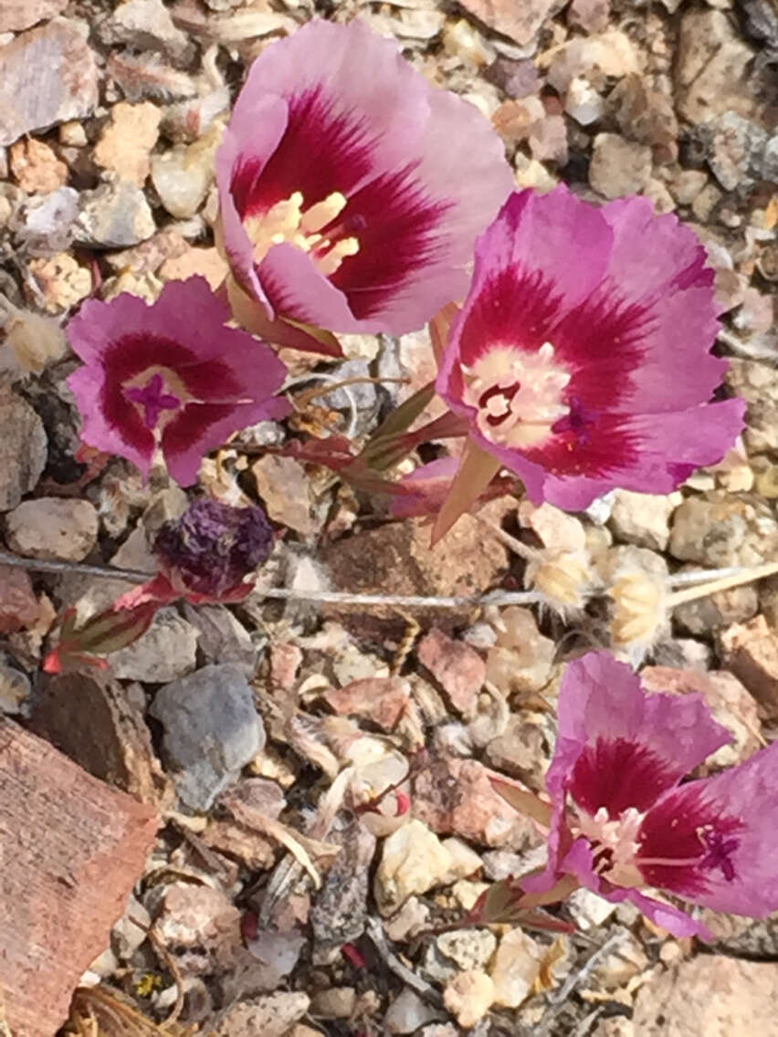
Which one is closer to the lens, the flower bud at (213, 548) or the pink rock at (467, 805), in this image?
The flower bud

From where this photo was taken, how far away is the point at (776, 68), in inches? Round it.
8 inches

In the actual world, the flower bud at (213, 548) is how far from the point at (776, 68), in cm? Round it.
8 centimeters

